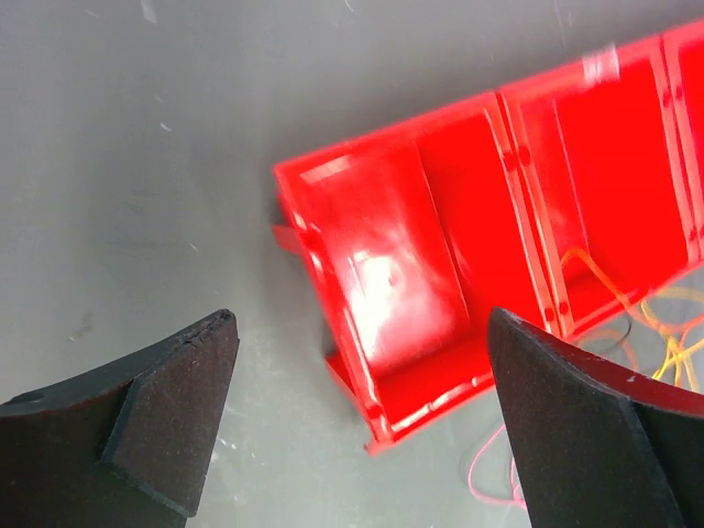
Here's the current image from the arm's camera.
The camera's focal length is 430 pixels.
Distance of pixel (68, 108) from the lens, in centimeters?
22.0 cm.
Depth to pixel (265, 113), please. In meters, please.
0.253 m.
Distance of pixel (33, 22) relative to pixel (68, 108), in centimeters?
4.2 cm.
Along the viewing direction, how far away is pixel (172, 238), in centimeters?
24.2 cm.
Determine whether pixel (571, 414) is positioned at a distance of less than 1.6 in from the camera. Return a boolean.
False
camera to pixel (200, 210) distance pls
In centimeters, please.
24.6 cm.
